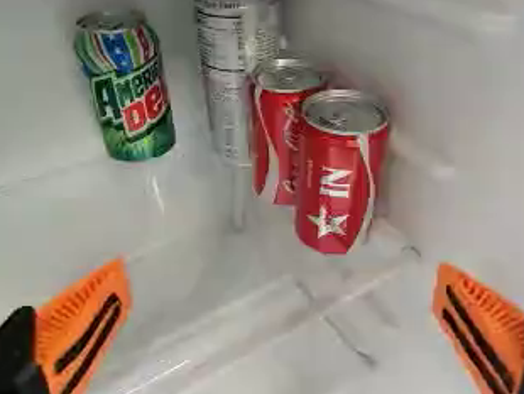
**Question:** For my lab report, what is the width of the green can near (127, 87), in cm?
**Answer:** About 6.1 centimetres

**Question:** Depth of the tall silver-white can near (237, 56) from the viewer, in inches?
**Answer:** About 11.9 inches

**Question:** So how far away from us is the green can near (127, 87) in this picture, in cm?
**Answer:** About 32.2 centimetres

